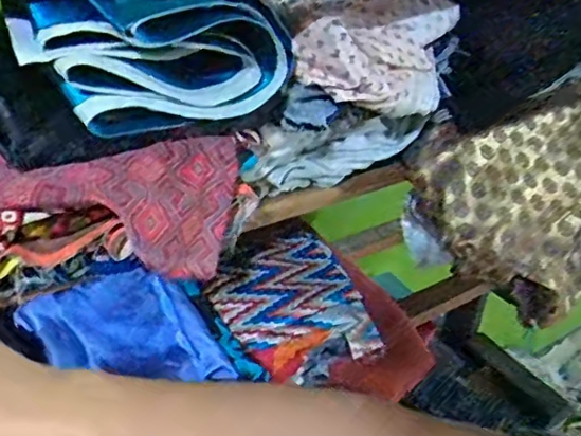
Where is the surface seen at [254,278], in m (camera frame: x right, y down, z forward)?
(-0.037, 0.062, 0.661)

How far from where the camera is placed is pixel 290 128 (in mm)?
495

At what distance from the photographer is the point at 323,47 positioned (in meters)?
0.47

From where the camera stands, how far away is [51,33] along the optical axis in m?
0.39

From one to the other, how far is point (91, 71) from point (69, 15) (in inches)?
2.04

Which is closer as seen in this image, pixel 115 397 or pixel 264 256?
pixel 115 397

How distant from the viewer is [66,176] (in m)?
0.40

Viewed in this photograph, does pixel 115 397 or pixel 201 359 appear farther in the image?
pixel 201 359

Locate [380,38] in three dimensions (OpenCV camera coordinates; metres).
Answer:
(0.074, -0.147, 0.525)

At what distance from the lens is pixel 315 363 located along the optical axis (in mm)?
673

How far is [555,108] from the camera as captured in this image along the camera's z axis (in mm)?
654

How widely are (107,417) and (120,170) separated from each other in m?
0.16

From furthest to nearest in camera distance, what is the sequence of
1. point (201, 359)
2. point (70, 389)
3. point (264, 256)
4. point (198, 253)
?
point (264, 256), point (201, 359), point (198, 253), point (70, 389)

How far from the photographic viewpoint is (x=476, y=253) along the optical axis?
61.3 cm

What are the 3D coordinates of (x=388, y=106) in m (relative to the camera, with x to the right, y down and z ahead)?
(0.080, -0.091, 0.520)

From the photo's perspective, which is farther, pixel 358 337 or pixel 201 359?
pixel 358 337

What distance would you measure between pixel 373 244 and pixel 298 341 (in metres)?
0.32

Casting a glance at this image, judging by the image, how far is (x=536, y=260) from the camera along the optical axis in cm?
60.0

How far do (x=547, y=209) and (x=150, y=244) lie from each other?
0.39m

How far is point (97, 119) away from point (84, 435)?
188 millimetres

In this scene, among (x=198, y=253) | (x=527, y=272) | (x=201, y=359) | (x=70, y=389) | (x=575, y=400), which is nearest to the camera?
(x=70, y=389)

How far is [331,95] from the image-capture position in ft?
1.63

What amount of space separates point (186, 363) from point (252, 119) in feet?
0.64
